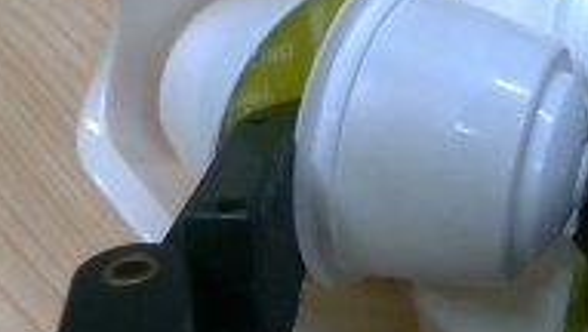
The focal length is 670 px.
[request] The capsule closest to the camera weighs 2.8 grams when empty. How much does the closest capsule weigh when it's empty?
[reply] It weighs 2.8 grams when empty.
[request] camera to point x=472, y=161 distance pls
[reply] Approximately 0.076m.
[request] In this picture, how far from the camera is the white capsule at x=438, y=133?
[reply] Close to 0.078m.
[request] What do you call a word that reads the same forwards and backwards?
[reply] A palindrome
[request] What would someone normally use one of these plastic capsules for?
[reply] Capsules like these are normally put in a machine to make a hot drink such as coffee.
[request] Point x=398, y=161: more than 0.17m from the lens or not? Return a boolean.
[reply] false
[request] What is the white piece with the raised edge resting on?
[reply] It is resting on a light wood-grain surface.
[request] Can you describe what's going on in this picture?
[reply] A black gripper is up against a shiny white plastic capsule, with more capsules around it, some showing green printed lids. Behind them is a white plastic piece with a raised edge, resting on a light wood-grain surface.
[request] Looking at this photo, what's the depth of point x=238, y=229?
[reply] Point x=238, y=229 sits about 0.069m away.
